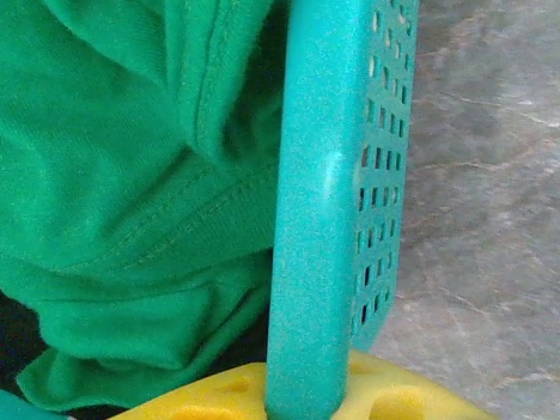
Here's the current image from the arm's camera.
- closest between the spot at (x=213, y=385) and the spot at (x=427, y=52): The spot at (x=213, y=385)
- camera-to-spot at (x=320, y=327) distance: 70 mm
- the spot at (x=312, y=332) z distance from camera: 70 mm
- range to the spot at (x=279, y=292): 72 mm
